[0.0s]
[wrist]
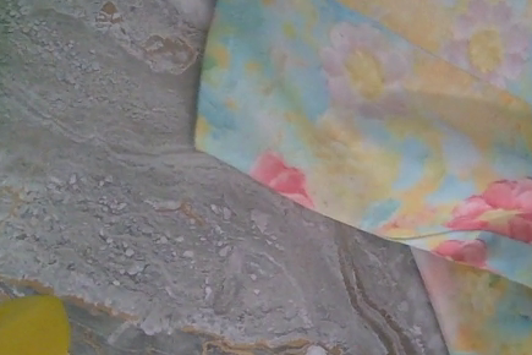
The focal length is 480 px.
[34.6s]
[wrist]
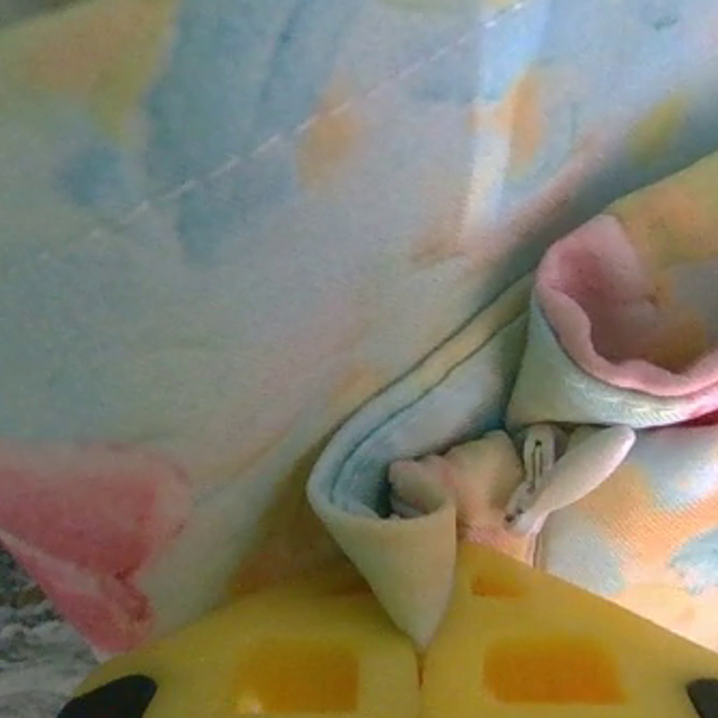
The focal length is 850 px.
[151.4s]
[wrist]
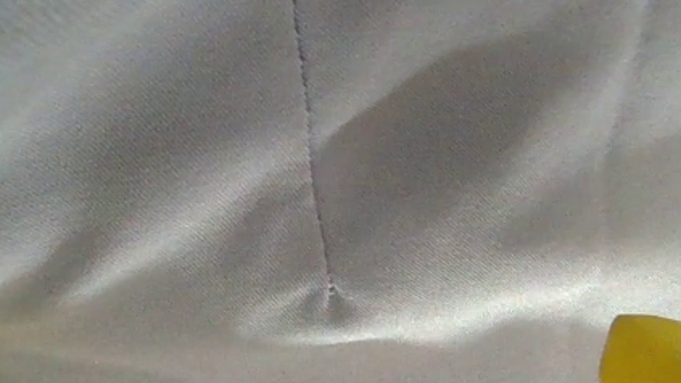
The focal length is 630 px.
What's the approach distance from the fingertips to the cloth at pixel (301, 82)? around 0.025 m
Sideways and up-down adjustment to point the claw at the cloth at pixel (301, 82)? right: 0.002 m, up: 0.032 m
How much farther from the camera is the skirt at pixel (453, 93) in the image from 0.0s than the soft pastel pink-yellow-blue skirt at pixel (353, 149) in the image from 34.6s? 0.178 m
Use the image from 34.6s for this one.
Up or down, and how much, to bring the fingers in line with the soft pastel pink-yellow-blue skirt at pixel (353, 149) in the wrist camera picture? up: 0.050 m
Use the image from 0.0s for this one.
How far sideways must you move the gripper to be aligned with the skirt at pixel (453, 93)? right: 0.077 m
